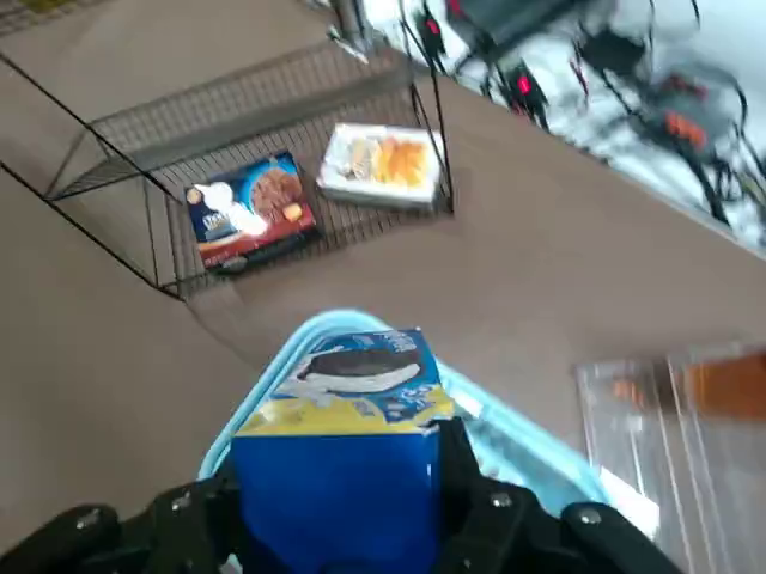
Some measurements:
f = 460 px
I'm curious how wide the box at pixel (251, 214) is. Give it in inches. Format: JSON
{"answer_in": 6.0}

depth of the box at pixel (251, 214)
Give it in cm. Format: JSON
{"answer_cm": 60.3}

